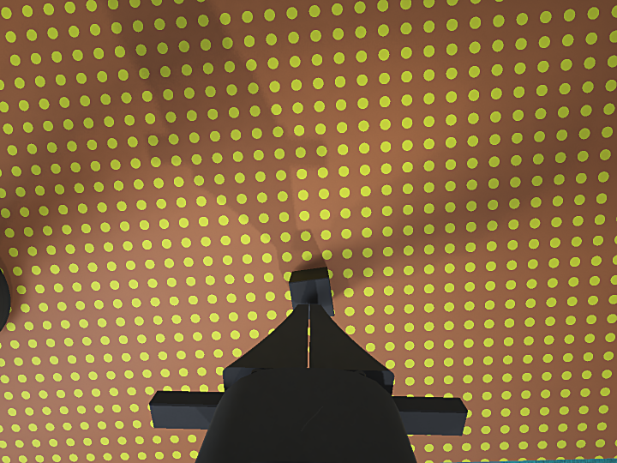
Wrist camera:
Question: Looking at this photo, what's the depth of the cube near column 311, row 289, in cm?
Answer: 15.9

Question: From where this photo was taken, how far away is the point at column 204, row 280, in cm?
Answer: 18.7

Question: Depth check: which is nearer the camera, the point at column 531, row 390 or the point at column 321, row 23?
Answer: point at column 321, row 23

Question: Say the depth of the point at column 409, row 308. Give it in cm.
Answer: 18.6

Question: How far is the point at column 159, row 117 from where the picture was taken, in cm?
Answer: 17.3

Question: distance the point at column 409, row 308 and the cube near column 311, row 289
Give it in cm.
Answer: 8.1

